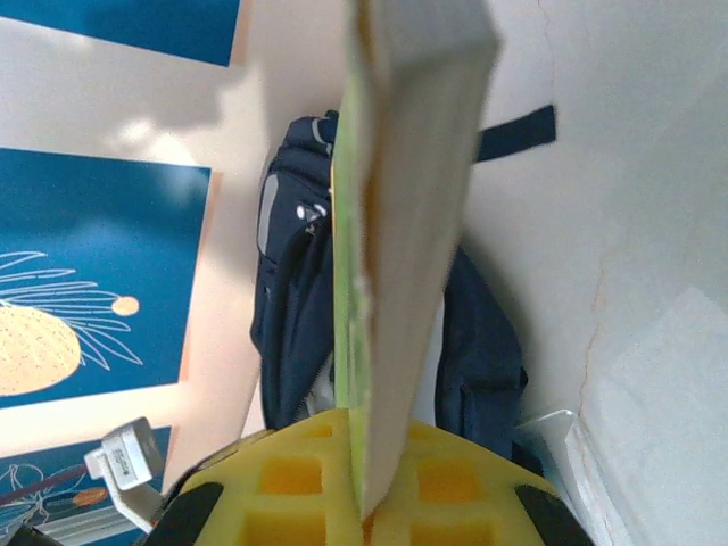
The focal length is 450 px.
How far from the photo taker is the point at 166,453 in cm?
89.6

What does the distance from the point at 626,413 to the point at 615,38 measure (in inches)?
8.78

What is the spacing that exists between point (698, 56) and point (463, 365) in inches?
8.52

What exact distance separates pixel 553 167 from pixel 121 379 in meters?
0.705

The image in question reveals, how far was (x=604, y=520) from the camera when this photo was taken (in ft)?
0.895

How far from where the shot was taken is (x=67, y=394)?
683 mm

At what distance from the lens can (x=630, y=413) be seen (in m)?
0.259

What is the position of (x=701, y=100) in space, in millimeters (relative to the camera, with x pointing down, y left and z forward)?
(-89, -175, 228)

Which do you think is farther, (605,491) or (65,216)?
(65,216)

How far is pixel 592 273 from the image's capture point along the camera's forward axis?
27.7 centimetres

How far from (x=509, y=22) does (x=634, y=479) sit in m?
0.320

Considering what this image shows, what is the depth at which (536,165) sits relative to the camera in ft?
1.017

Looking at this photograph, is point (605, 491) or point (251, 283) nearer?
point (605, 491)

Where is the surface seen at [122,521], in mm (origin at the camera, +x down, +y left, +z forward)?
(516, 497, 918)

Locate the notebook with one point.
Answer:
[399, 170]

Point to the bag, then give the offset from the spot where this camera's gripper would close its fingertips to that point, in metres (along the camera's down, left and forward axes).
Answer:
[290, 283], offset (-0.021, 0.087, 0.443)

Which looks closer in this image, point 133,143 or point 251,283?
point 133,143

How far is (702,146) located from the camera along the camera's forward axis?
0.227m

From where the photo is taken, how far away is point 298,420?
19.52 inches
